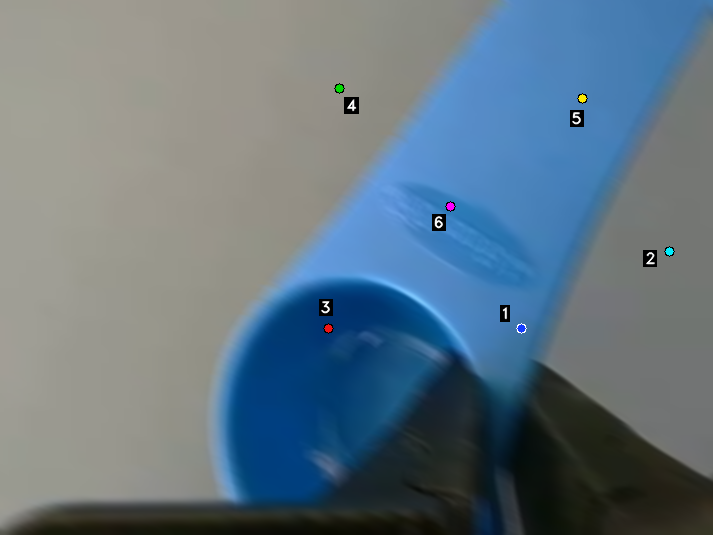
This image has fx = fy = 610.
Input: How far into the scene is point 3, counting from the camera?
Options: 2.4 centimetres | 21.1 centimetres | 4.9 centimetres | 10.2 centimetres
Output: 10.2 centimetres
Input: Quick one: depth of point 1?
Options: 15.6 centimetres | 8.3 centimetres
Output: 8.3 centimetres
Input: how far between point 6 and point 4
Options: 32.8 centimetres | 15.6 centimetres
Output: 15.6 centimetres
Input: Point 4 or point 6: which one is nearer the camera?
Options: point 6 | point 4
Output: point 6
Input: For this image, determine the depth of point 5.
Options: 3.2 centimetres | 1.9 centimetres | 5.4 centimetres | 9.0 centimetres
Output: 9.0 centimetres
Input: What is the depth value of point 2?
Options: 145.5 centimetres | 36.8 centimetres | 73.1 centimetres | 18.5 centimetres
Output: 18.5 centimetres
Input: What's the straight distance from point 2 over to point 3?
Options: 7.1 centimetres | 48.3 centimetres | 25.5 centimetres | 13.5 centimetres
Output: 13.5 centimetres
